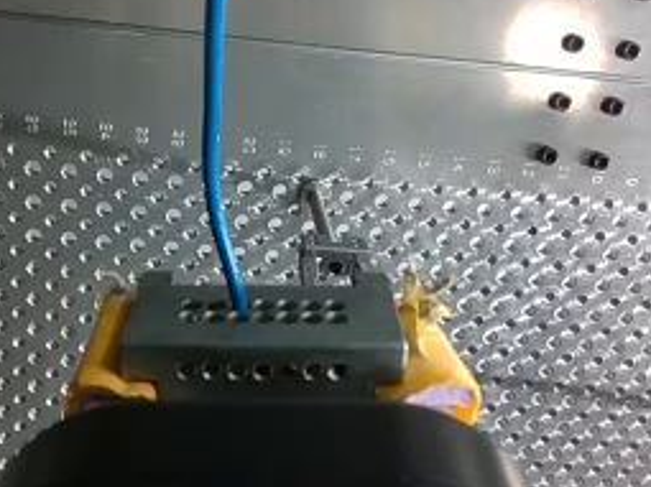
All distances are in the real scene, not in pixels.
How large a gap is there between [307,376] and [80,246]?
350mm

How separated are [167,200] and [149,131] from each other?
0.132 feet

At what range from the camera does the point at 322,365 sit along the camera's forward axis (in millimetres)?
116

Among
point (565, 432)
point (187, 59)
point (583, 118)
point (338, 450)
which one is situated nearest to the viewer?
point (338, 450)

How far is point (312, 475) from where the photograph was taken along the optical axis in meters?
0.078

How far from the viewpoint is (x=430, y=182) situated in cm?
44.6

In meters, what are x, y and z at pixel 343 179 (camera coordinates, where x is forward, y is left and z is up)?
(0.440, -0.010, 0.036)

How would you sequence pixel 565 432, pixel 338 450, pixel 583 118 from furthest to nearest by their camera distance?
pixel 565 432
pixel 583 118
pixel 338 450

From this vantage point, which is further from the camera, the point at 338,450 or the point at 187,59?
the point at 187,59

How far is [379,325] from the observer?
0.394 ft

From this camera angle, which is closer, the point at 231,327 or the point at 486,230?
the point at 231,327

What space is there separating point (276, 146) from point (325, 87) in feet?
0.136

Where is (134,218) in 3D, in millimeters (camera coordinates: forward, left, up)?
(435, 111, 15)

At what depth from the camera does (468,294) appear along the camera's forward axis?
0.471m

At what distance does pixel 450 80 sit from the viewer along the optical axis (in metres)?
0.428

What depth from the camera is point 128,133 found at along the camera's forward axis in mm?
419

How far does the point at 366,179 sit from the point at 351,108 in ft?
0.138

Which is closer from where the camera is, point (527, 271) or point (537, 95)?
point (537, 95)

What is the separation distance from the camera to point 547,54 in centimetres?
42.9

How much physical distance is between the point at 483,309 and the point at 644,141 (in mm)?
130

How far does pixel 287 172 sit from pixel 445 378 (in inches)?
12.73

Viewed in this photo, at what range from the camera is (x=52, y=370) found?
1.519 feet

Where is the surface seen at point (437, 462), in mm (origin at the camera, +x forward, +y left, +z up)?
(81, -12, -23)
